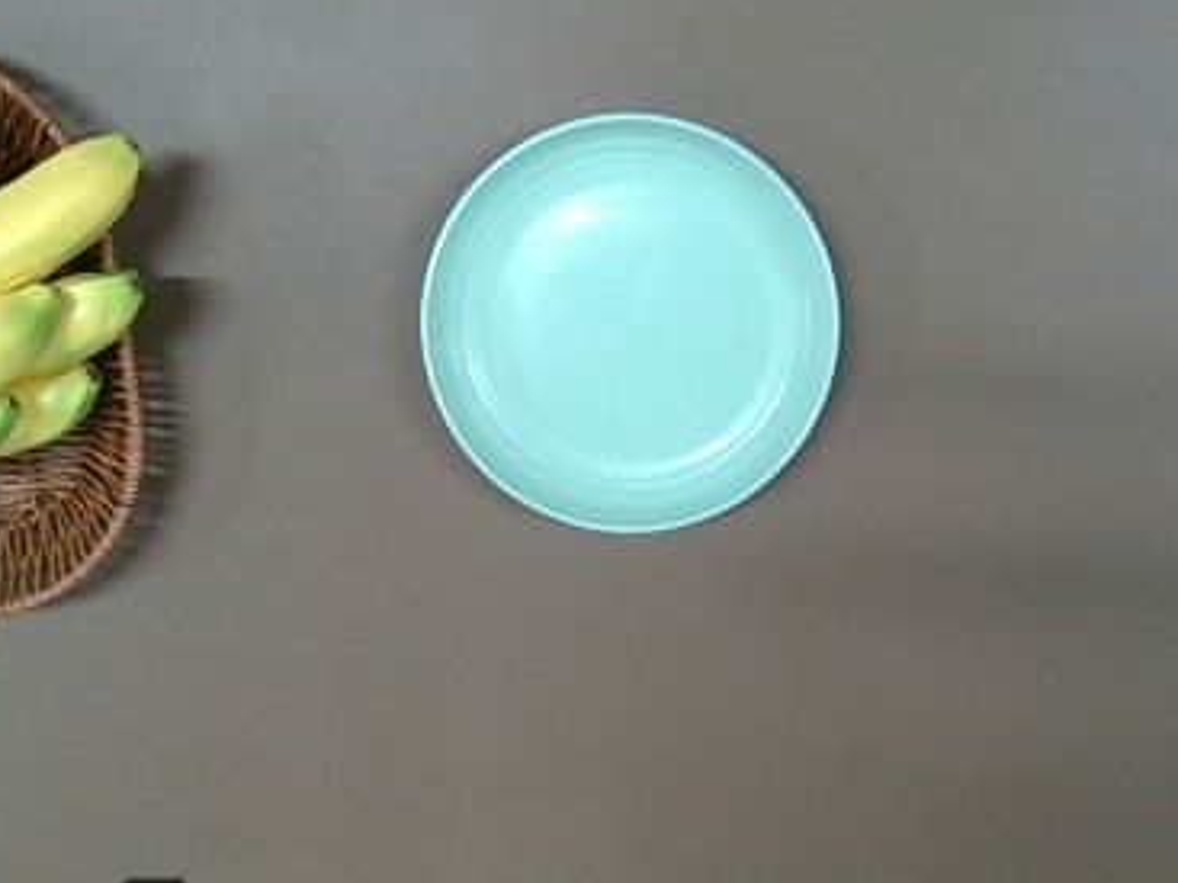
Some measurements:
the pale mint plate real width (centimeters): 20
the pale mint plate z distance from camera (centimeters): 61
